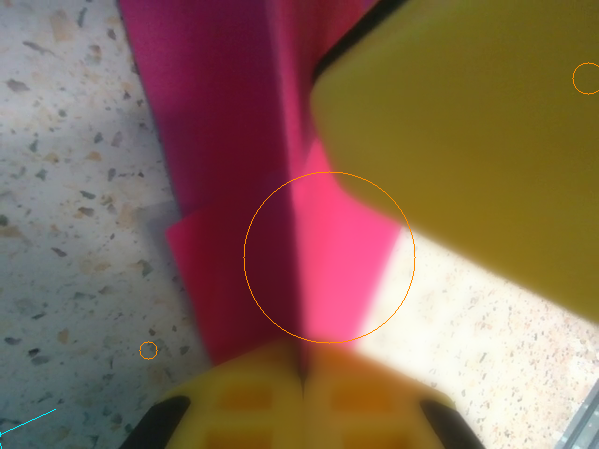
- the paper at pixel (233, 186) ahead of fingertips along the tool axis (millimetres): 11
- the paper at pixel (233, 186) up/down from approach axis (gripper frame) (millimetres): 42 up
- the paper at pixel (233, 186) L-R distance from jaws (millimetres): 17 left
